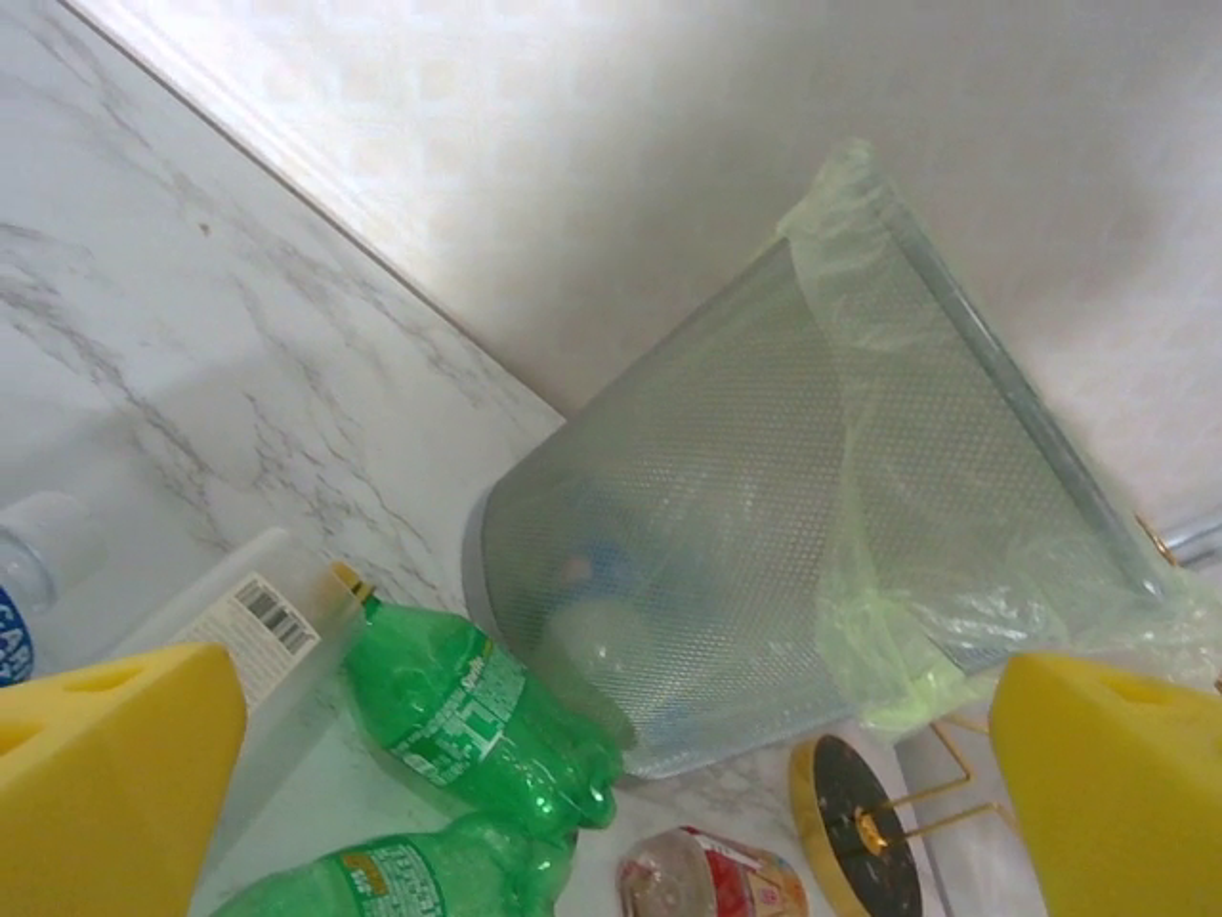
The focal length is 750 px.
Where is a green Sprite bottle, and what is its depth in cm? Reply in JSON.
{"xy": [447, 702], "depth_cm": 29.4}
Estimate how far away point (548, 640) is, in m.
0.372
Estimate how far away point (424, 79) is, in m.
0.451
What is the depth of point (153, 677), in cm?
8.1
